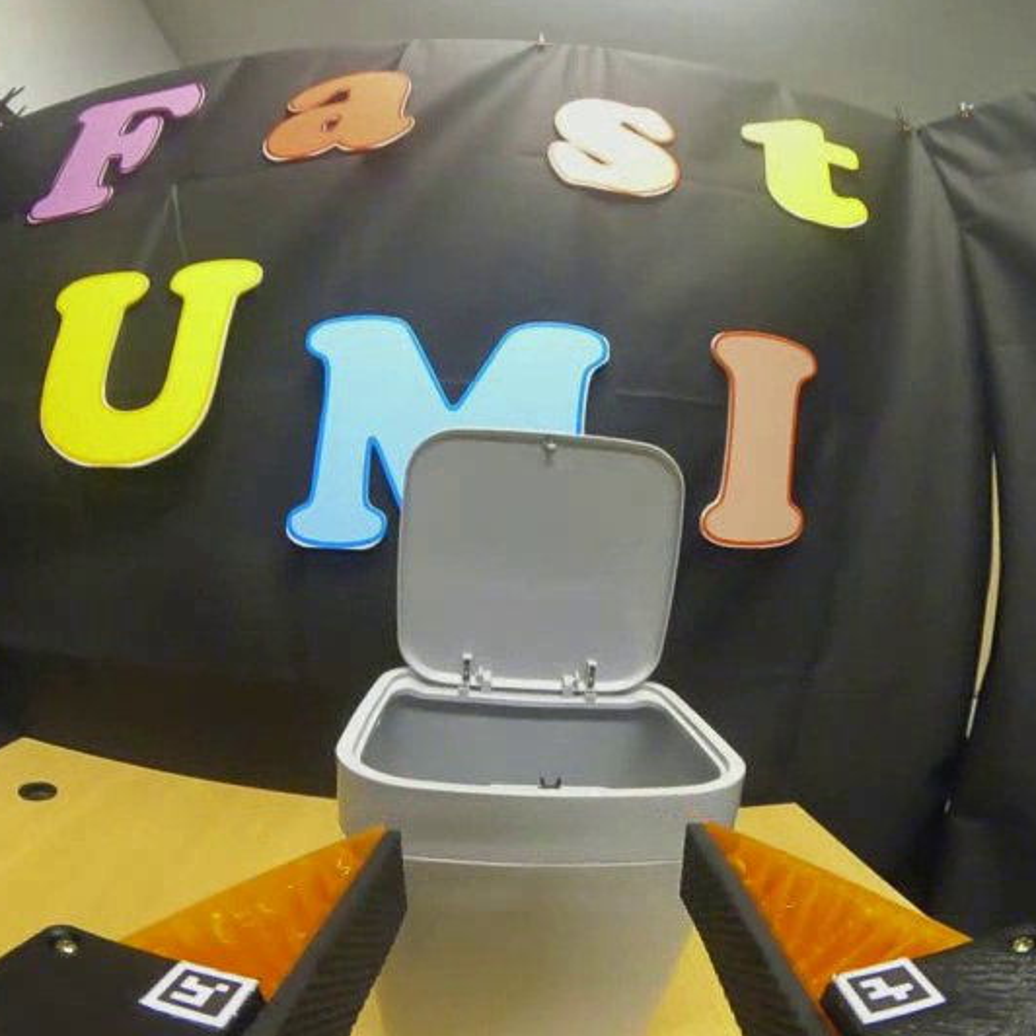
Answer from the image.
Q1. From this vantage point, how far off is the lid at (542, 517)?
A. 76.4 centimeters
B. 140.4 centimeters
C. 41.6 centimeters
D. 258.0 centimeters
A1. C. 41.6 centimeters

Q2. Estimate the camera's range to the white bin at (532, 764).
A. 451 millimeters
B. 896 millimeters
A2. A. 451 millimeters

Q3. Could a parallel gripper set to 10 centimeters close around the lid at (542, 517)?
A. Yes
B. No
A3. B. No

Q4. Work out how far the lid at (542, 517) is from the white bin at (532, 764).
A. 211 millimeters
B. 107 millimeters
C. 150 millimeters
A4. A. 211 millimeters

